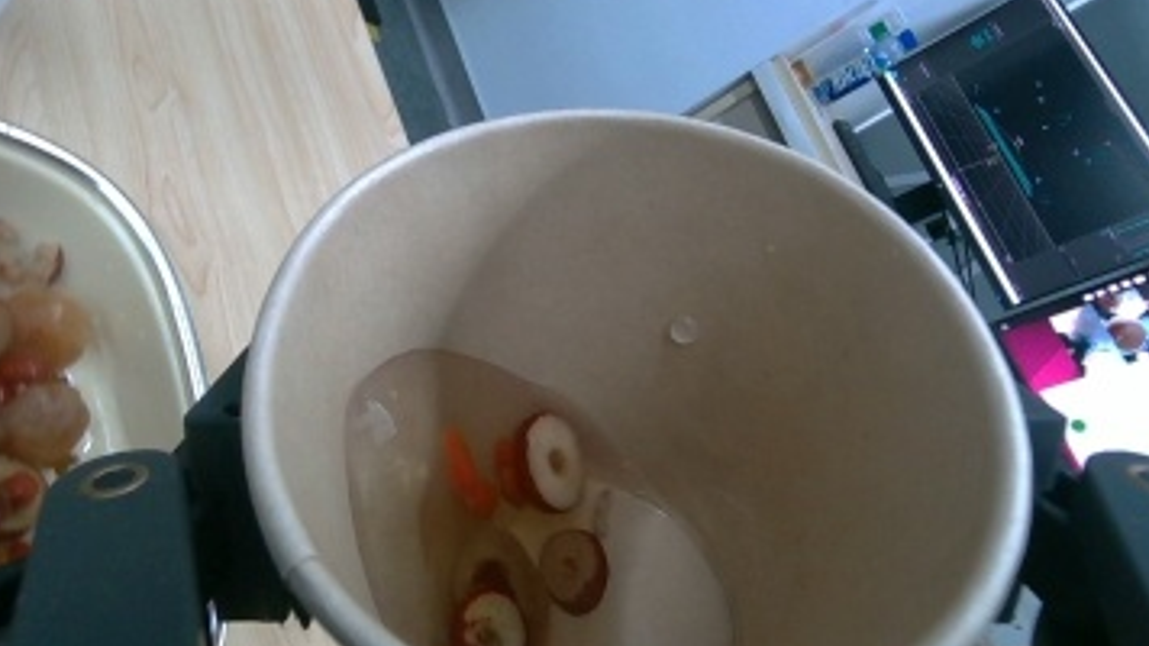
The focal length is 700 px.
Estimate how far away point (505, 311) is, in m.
0.117
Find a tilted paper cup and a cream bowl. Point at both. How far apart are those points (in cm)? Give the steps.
Tilted paper cup: pixel (637, 385), depth: about 12.8 cm
Cream bowl: pixel (150, 302), depth: about 16.2 cm
Difference across the image: about 10.9 cm
Depth difference = 16.2 - 12.8 = 3.4 cm
Distance = sqrt(difference across the image^2 + depth difference^2) = sqrt(10.9^2 + 3.4^2) = 11.4 cm
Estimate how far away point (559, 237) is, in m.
0.110
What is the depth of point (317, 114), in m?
0.436
